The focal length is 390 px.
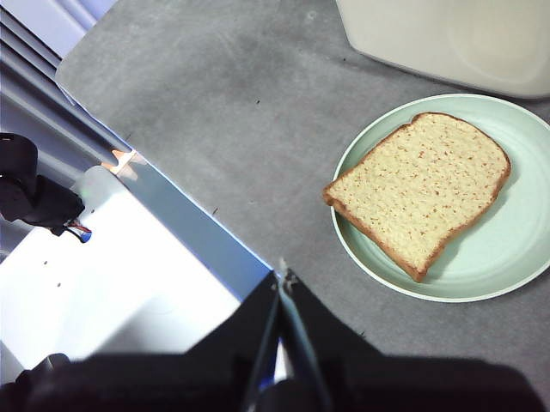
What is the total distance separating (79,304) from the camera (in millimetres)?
467

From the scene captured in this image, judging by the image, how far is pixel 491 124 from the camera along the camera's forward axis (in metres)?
0.358

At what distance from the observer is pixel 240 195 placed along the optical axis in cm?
44.9

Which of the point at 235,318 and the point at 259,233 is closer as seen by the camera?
the point at 235,318

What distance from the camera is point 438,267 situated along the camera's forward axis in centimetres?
33.4

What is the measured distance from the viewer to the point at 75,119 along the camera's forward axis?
4.928 feet

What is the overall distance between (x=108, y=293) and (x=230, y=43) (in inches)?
15.23

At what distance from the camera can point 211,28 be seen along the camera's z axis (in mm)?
614

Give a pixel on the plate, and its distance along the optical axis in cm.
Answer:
[508,248], 31.6 cm

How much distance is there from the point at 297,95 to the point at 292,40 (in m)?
0.100

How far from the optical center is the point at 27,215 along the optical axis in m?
0.463

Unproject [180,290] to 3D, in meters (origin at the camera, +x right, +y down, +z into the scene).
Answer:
(-0.110, 0.094, 0.423)

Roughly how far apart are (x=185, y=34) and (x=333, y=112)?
1.095ft

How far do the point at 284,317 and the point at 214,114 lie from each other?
454 millimetres

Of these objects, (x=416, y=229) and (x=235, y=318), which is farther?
(x=416, y=229)

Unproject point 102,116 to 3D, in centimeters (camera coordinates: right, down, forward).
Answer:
(-28.7, -14.2, 62.3)

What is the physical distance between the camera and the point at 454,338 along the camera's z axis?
308mm

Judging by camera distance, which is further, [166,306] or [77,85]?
[77,85]
